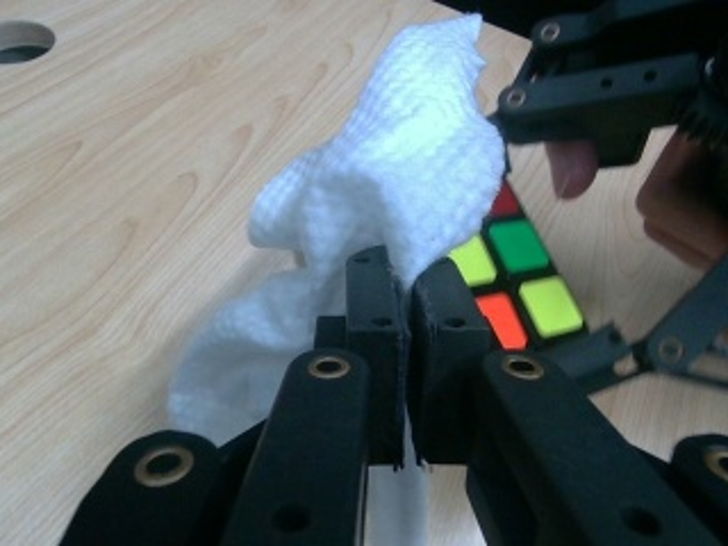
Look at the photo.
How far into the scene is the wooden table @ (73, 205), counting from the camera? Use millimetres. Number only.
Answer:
238
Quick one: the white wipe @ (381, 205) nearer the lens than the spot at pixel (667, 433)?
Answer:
yes
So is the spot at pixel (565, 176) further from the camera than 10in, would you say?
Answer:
no
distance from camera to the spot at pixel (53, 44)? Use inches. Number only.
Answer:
12.5
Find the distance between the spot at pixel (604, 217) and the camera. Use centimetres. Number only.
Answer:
28.6
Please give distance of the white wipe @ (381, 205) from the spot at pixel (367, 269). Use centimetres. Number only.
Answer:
1.2
